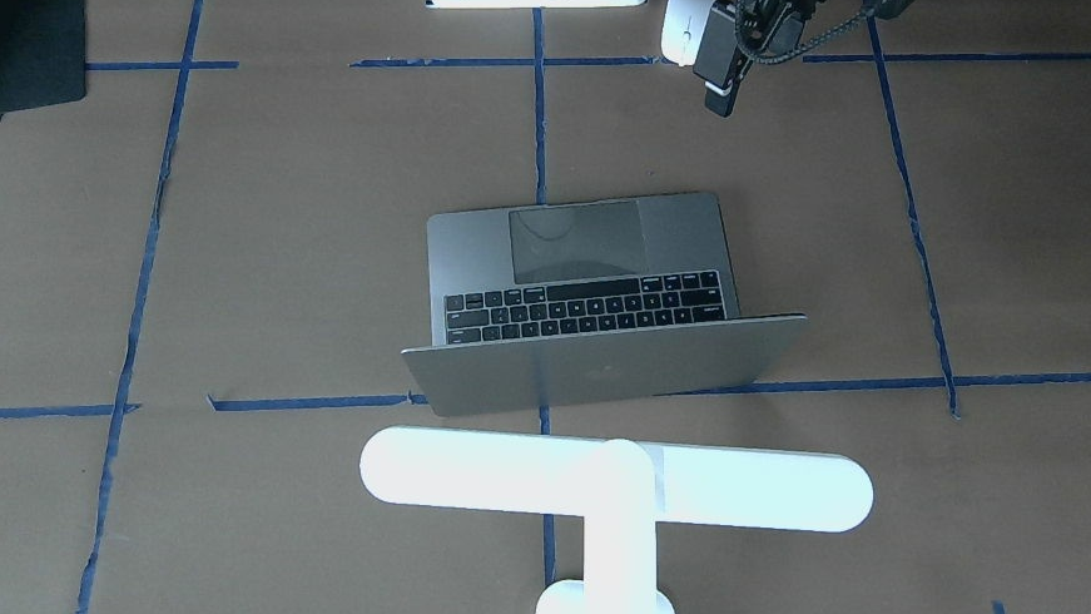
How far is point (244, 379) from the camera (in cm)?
82.8
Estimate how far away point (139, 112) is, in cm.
94.9
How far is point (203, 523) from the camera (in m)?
0.775
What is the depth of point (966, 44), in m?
1.035
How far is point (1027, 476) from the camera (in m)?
0.819
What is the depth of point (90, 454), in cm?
79.5
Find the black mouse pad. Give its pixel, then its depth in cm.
(18, 49), 97.0 cm
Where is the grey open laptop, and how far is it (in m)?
(500, 322), 0.852 m
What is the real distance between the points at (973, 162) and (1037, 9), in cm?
25.5
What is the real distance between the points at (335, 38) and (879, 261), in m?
0.665
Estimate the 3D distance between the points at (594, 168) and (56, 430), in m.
0.580
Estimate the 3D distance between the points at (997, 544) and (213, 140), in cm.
88.7
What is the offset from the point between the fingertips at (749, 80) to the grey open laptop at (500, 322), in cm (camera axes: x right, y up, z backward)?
-21.6, -19.5, -17.6
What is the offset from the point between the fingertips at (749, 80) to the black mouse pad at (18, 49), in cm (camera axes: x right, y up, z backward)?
-77.1, 10.7, -29.4
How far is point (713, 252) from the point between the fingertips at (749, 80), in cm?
25.3
